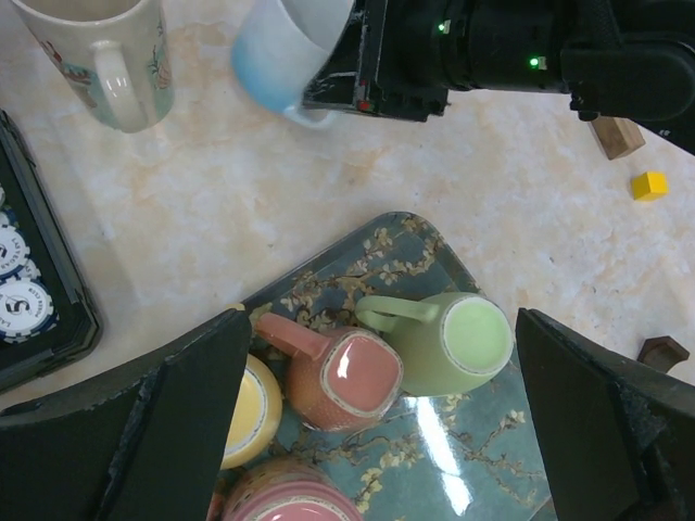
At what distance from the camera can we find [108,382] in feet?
0.300

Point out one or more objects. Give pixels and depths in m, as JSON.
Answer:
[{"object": "mug", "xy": [288, 49], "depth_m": 0.357}, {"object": "tray", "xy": [478, 433], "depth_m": 0.407}]

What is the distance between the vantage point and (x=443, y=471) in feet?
1.287

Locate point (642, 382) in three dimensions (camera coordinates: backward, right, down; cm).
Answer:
(-8.4, 5.6, 2.3)

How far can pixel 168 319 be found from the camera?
15.32 inches

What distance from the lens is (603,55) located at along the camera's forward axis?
189 millimetres

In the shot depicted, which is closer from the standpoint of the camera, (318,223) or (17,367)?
(17,367)

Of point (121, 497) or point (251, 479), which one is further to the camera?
point (251, 479)

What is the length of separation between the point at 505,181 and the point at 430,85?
0.231m

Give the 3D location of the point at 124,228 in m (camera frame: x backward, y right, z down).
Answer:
(-0.402, -0.184, -0.027)

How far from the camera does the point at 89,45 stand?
12.16 inches

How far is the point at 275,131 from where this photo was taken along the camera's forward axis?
454 millimetres

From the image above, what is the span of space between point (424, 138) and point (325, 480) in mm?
341

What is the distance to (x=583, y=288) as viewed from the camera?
18.72 inches

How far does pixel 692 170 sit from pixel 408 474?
508mm

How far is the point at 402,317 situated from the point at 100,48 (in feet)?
0.907

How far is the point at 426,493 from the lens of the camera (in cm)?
38.4

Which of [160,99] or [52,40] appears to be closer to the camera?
[52,40]
